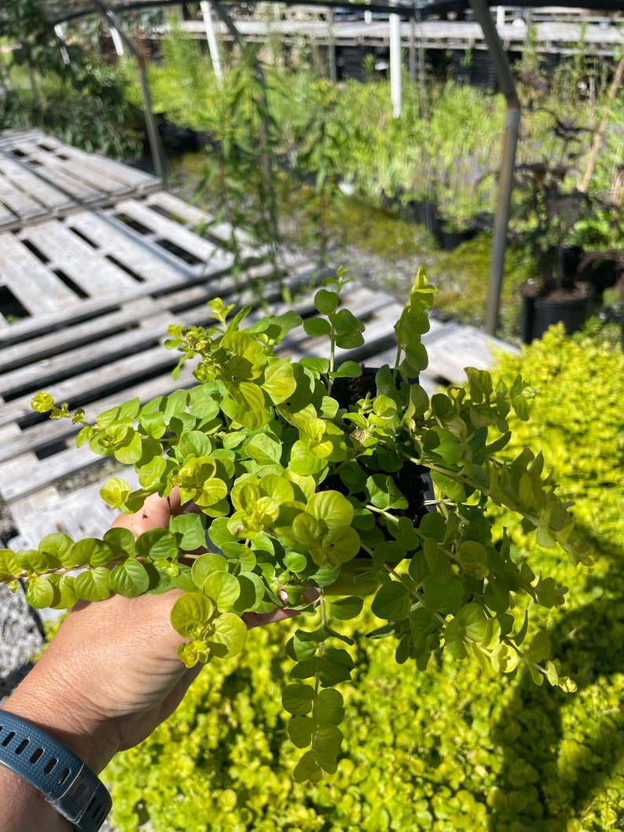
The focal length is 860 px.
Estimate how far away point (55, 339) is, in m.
3.013
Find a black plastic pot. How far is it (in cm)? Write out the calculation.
Position in the image: (553, 313)
Edge pixels: (522, 320), (591, 305)
Size in the image = sqrt((591 - 522)^2 + (320 - 305)^2) = 71 px
True size ≈ 26.1 cm
Depth = focal length * true size / size in the image = 860 * 26.1 / 71 = 316.1 cm
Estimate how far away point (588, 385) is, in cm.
229.2
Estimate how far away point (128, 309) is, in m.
3.137
